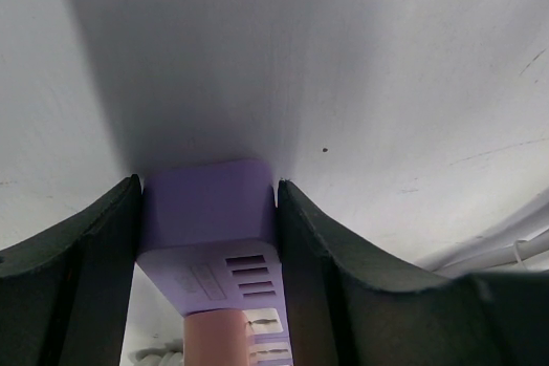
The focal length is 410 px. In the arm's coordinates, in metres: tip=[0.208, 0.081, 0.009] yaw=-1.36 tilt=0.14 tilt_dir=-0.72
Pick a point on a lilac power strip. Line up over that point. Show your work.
Lilac power strip: at (206, 252)
Where the gripper would land: (211, 187)
Offset right in the image ≈ -0.003 m
Offset up in the image ≈ 0.001 m
Image right, in the arm's axes = (cos(yaw), sin(yaw)) = (cos(-1.36), sin(-1.36)) = (0.209, -0.978)
Image up, in the arm's axes = (-sin(yaw), cos(yaw)) = (0.978, 0.209)
Move = offset right × image right + offset up × image up = -0.003 × (0.209, -0.978) + 0.001 × (0.978, 0.209) = (0.000, 0.003) m
Target = tip + move = (0.208, 0.081) + (0.000, 0.003) = (0.208, 0.084) m
Length of the move = √(0.000² + 0.003²) = 0.003 m
Lined up already (within 0.02 m)? 0.003 < 0.02, so yes
